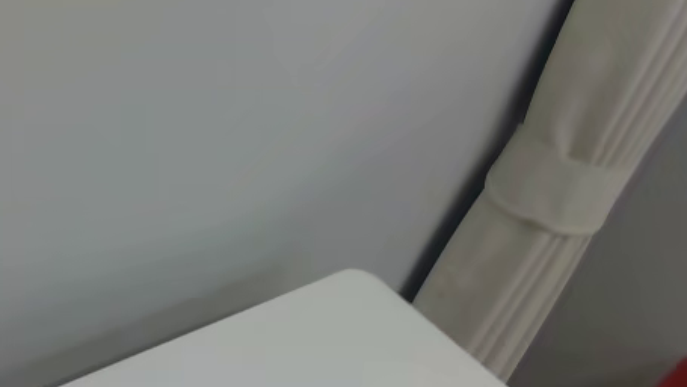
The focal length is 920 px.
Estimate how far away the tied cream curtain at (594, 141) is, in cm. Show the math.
Actual size ≈ 16.0 cm
Endpoints: (529, 107), (637, 164)
Apparent size = sqrt((637 - 529)^2 + (164 - 107)^2) = 122 px
Distance = focal length * actual size / apparent size = 920 * 16.0 / 122 = 120.7 cm
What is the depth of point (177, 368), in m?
0.79
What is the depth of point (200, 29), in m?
0.70
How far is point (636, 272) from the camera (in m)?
1.50
